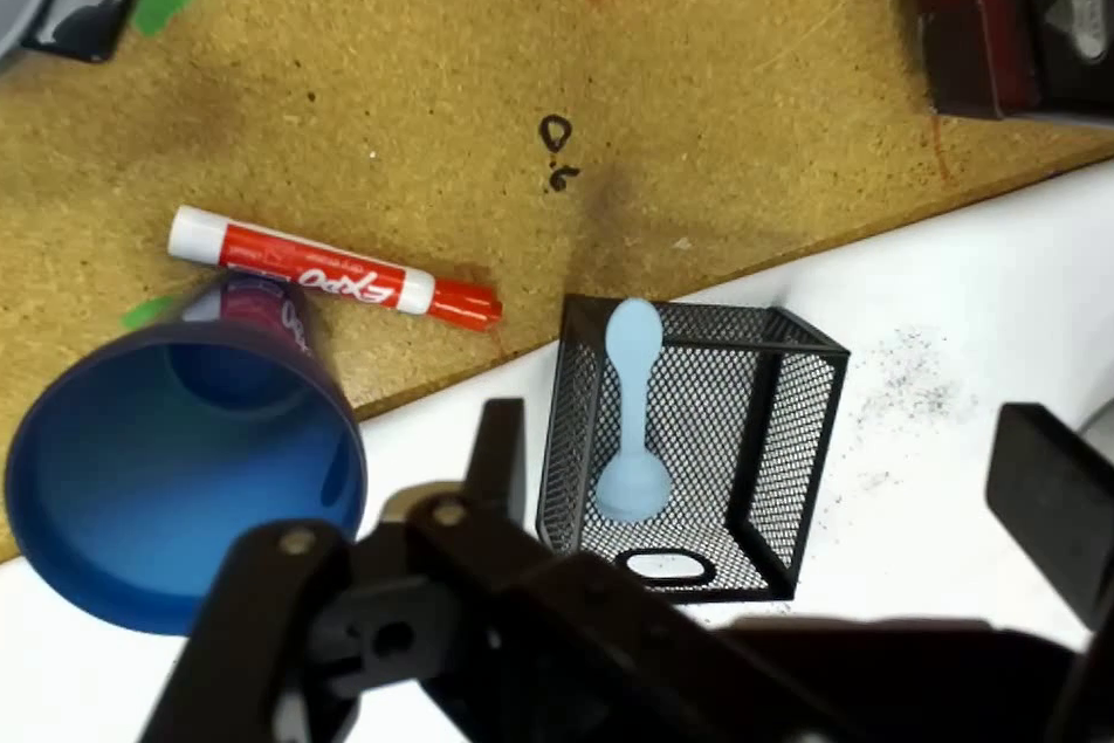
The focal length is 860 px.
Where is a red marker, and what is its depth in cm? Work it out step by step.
Pixel: (215, 241)
Edges: (171, 229), (501, 311)
Span in pixels = √((501 - 171)² + (311 - 229)²) = 340 px
Real span ≈ 11.7 cm
Distance = focal length · real span / span in pixels = 860 · 11.7 / 340 = 29.6 cm
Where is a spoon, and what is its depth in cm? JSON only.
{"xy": [637, 349], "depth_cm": 28.1}
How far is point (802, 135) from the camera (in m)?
0.361
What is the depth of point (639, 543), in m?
0.394
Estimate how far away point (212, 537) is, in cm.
23.5
